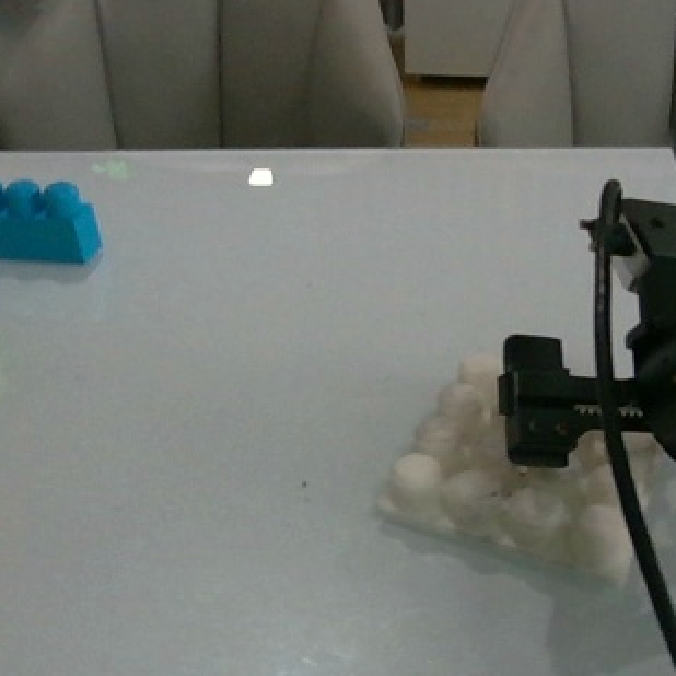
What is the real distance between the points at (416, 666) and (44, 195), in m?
0.46
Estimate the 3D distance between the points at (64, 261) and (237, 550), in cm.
32.3
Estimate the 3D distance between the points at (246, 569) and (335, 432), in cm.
8.5
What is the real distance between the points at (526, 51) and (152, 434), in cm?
65.3
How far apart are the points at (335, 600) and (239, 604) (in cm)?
4.6
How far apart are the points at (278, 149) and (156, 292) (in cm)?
41.9
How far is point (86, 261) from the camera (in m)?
0.65
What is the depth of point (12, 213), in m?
0.65
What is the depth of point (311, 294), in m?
0.62
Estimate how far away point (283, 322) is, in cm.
58.6
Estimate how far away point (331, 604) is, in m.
0.40
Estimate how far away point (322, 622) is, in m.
0.40
